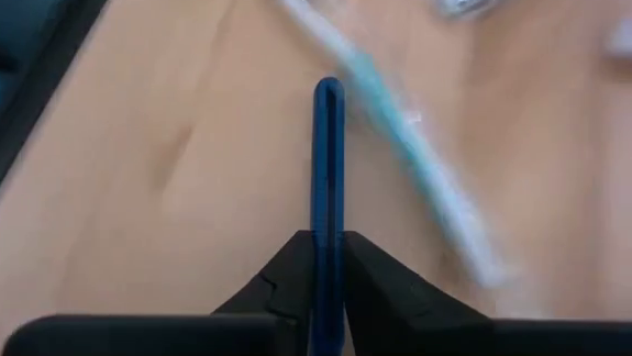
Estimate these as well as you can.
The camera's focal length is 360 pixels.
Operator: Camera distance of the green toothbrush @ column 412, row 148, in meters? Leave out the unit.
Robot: 0.12
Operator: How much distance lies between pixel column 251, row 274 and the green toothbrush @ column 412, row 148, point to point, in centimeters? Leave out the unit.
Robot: 7
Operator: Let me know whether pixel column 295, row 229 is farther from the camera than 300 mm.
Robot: No
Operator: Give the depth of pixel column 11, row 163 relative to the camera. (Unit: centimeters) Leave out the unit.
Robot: 12
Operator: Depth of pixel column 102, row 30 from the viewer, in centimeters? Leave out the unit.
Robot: 14
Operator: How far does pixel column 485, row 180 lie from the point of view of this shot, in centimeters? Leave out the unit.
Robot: 12
